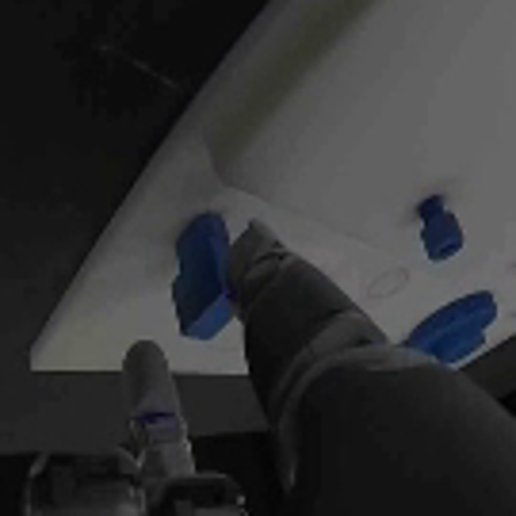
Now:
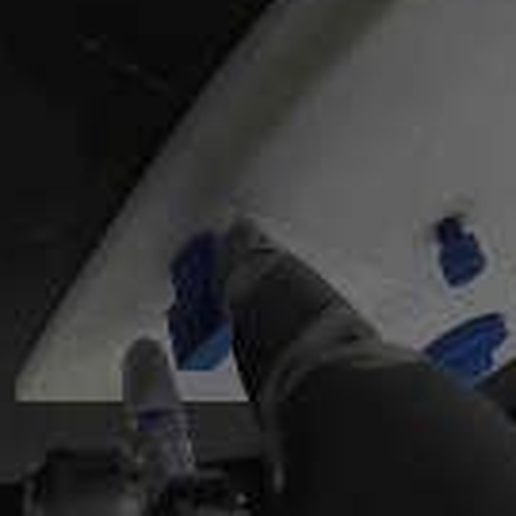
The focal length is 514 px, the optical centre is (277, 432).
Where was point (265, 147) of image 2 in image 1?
[259, 135]
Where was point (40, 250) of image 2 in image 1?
[54, 229]
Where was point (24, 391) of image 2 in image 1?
[38, 361]
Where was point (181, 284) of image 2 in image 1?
[185, 259]
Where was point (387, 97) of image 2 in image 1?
[369, 89]
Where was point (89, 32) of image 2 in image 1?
[102, 33]
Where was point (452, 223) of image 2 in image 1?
[434, 202]
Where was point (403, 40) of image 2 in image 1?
[381, 39]
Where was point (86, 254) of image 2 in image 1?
[96, 233]
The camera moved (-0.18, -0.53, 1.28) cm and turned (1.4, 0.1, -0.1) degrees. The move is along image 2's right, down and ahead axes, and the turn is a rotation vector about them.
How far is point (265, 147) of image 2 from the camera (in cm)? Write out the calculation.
In image 1: (259, 135)
Lens distortion: too large to triangulate
Depth by eye ≈ 10.1 cm
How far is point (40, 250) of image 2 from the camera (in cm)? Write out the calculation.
In image 1: (54, 229)
Lens distortion: too large to triangulate
Depth by eye ≈ 12.8 cm
